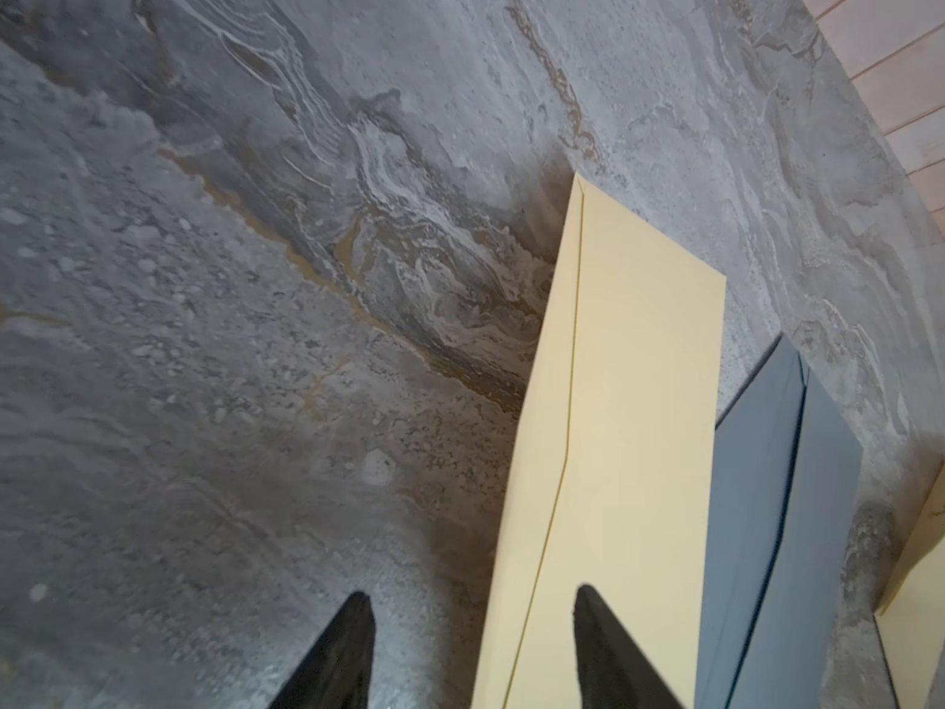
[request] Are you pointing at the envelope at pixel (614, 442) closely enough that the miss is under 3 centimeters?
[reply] No
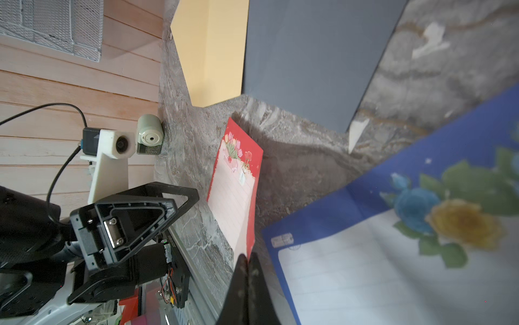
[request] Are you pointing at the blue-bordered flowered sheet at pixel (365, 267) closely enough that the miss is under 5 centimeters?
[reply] No
